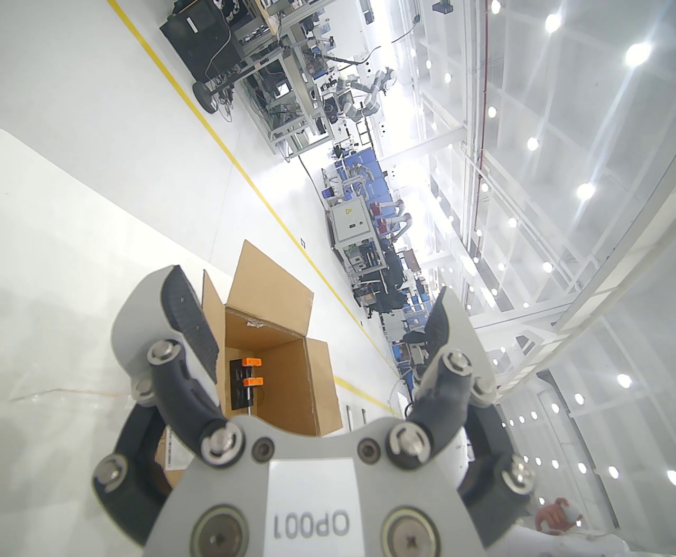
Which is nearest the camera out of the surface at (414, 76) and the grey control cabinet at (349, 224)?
the grey control cabinet at (349, 224)
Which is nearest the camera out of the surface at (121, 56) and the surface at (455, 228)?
the surface at (121, 56)
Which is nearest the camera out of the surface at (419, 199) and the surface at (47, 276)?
the surface at (47, 276)
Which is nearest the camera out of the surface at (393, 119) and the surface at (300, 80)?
the surface at (300, 80)
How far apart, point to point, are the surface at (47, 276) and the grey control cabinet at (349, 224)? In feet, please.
about 16.1 ft
